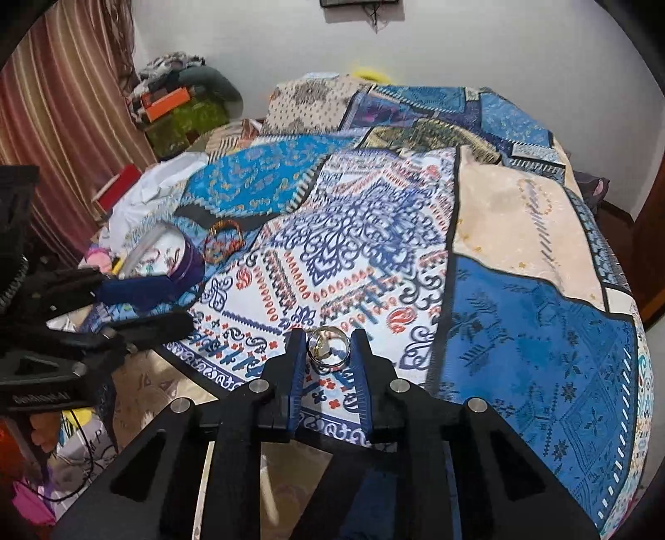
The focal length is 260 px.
Q1. What's the spatial distance between the surface at 444,478 and the surface at 397,385 (millimetres)?
A1. 38

Q2. Can you tell me whether the surface at 279,203 or the surface at 444,478 is closer to the camera?
A2. surface at 444,478

Q3. From the surface at 105,225, how far is the surface at 462,200 (millimetres)?
A3. 1071

Q4. Which one is deeper in the image, the surface at 462,200 or the surface at 105,225?
A4. surface at 105,225

Q5. Find the depth of the surface at 397,385. Answer in millimetres.
A5. 78

